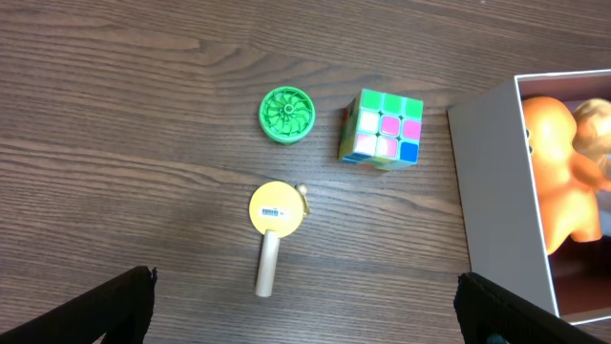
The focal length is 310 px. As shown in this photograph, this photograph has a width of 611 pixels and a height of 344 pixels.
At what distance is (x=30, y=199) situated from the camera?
0.875 ft

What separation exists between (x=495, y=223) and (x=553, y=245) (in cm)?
5.2

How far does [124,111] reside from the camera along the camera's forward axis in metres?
0.285

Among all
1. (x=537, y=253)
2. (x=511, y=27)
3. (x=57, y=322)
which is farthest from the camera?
(x=511, y=27)

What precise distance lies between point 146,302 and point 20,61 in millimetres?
314

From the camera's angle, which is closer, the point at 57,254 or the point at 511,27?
the point at 57,254

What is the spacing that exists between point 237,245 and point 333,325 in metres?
0.118

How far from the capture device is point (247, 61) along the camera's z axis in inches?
12.06

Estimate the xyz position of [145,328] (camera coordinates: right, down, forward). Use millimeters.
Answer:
(-48, 46, 91)

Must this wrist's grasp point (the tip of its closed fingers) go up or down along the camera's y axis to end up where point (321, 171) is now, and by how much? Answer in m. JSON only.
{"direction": "up", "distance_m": 0.035}

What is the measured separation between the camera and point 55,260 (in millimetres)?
265

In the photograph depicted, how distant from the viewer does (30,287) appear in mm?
260

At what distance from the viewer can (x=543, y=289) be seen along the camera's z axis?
0.229m

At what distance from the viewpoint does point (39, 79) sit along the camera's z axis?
10.94 inches

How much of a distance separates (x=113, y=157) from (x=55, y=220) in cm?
7.1

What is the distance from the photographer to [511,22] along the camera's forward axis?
0.353 m

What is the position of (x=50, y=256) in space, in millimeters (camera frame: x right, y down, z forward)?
(-221, 72, 264)

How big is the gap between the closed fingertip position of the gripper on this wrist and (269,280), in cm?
19.1

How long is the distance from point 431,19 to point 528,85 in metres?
0.135

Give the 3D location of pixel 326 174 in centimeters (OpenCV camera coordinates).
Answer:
(1.9, 0.1, 30.5)

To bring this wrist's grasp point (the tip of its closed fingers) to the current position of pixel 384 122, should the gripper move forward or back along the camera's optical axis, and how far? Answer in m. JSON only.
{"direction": "forward", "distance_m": 0.164}

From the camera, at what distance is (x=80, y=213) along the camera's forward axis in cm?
27.1

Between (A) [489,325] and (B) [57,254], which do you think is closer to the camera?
(A) [489,325]

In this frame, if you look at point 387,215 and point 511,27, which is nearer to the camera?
point 387,215

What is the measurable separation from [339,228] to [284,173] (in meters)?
0.076

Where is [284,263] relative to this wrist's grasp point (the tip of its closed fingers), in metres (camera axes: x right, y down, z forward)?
(-0.020, 0.051, 0.196)

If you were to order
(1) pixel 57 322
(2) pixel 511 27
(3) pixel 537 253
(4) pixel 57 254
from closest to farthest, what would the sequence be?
(1) pixel 57 322 → (3) pixel 537 253 → (4) pixel 57 254 → (2) pixel 511 27
